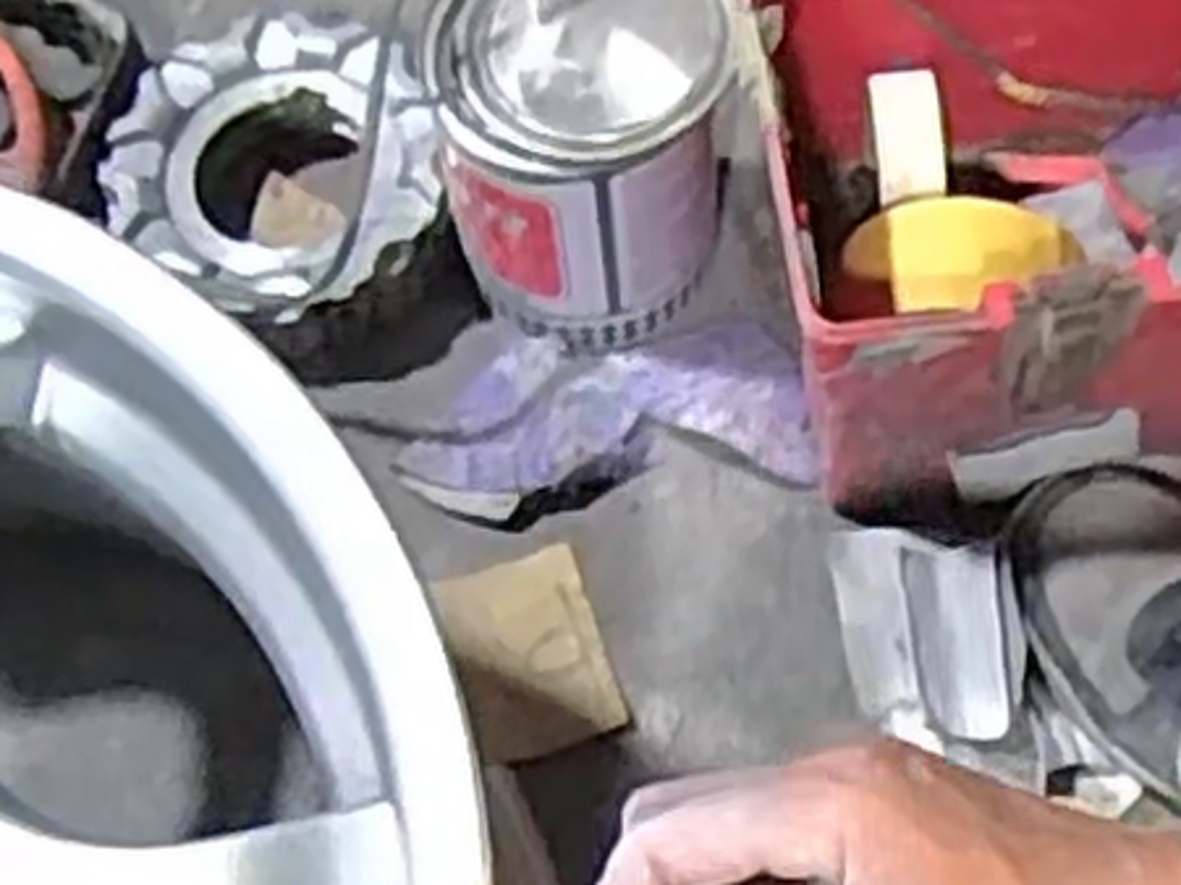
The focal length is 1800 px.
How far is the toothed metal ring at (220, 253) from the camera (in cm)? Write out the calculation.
Opposite edges: (96, 178), (439, 178)
Real size ~ 14.0 cm
Size in the image = 439 - 96 = 343 px
Distance from the camera = focal length * real size / size in the image = 1800 * 14.0 / 343 = 73.5 cm
